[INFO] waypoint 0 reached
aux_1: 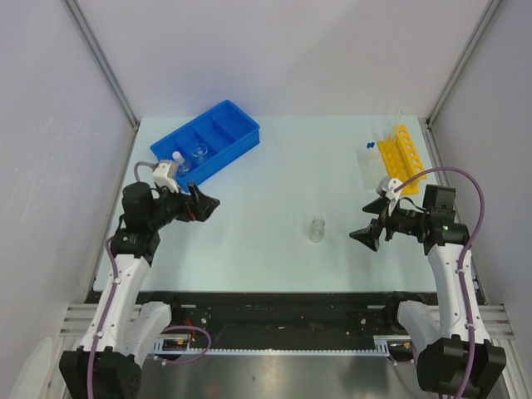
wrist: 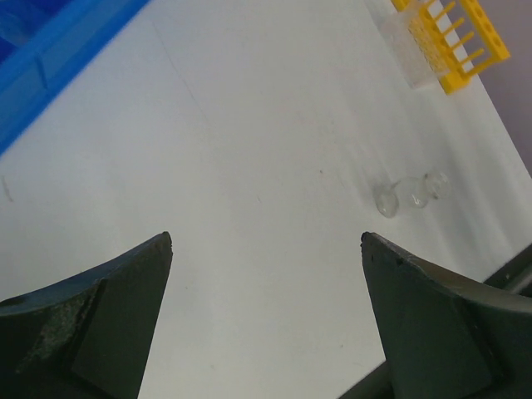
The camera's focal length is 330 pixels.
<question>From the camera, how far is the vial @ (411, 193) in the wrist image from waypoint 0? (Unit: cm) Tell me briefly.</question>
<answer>42.0 cm, roughly.</answer>
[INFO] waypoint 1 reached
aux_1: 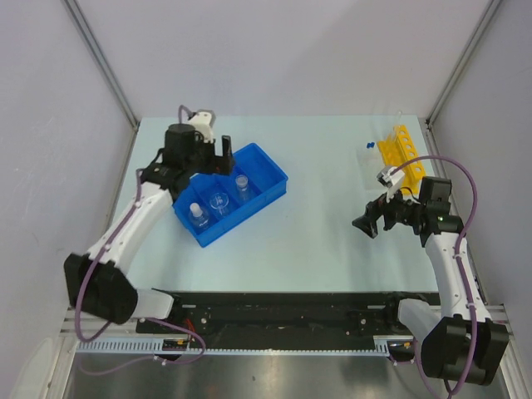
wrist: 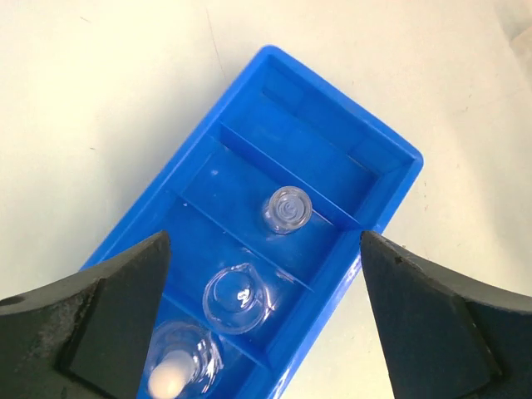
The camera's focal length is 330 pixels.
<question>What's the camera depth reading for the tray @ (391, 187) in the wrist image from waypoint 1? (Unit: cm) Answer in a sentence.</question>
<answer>It's 33.7 cm away.</answer>
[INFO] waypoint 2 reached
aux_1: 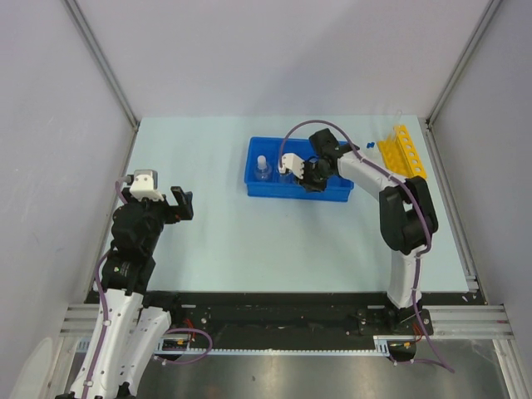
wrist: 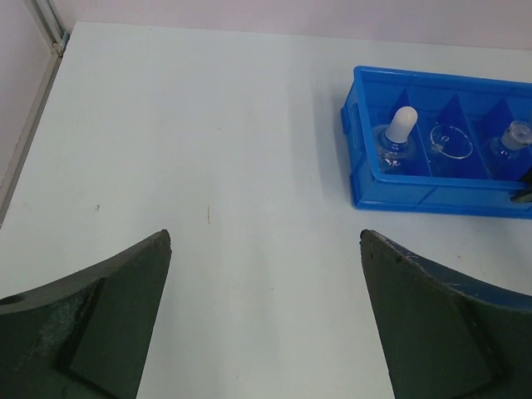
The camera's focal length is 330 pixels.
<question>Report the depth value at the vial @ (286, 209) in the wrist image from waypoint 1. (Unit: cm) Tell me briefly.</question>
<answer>Roughly 29.0 cm from the viewpoint.</answer>
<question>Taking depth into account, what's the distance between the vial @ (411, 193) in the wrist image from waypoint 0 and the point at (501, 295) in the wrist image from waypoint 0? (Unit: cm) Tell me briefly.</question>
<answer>Looks like 36.8 cm.</answer>
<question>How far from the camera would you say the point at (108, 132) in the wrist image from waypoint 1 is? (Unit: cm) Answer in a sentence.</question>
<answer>Its depth is about 37.0 cm.</answer>
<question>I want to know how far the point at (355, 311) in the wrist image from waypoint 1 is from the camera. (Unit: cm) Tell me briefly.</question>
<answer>Close to 37.3 cm.</answer>
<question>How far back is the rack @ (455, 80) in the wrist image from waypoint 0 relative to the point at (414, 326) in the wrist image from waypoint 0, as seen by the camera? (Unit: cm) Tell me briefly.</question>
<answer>Approximately 53.5 cm.</answer>
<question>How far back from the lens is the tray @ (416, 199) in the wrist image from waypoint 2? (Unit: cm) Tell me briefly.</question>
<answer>Looks like 42.3 cm.</answer>
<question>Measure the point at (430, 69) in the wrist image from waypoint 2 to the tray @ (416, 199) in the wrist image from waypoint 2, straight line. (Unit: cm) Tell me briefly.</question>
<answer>roughly 33.2 cm</answer>
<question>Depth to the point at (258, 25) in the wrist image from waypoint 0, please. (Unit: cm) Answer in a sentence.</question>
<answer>That's 46.2 cm.</answer>
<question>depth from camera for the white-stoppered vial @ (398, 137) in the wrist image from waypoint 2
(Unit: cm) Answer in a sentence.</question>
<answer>That's 44.4 cm.</answer>
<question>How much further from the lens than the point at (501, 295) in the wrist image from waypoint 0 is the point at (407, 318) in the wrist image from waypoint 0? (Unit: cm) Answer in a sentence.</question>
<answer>The point at (407, 318) in the wrist image from waypoint 0 is farther by 2.3 cm.</answer>
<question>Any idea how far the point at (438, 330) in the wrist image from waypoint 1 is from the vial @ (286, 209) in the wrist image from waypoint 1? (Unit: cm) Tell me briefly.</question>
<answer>21.2 cm or so.</answer>
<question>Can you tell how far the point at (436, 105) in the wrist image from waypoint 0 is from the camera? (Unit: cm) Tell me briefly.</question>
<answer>Roughly 60.2 cm from the viewpoint.</answer>
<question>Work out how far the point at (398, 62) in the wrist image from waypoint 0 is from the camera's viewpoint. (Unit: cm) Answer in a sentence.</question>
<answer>It's 58.8 cm away.</answer>
